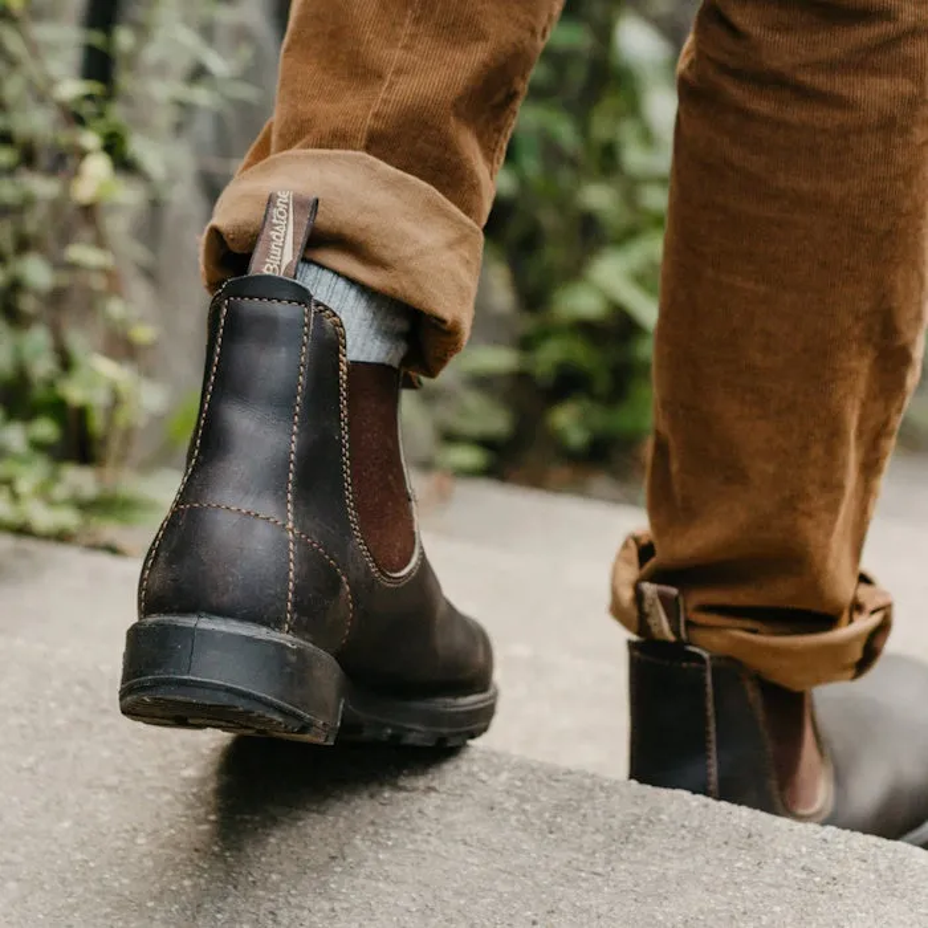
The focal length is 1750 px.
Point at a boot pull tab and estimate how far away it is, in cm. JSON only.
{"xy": [284, 233], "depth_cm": 62.6}
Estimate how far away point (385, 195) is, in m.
0.63
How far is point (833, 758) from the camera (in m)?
0.80
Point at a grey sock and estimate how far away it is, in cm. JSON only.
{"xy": [361, 314], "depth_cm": 64.6}
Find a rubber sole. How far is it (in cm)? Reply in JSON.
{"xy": [273, 688], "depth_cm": 59.3}
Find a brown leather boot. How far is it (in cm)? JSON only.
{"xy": [298, 550], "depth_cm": 62.1}
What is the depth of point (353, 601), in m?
0.65
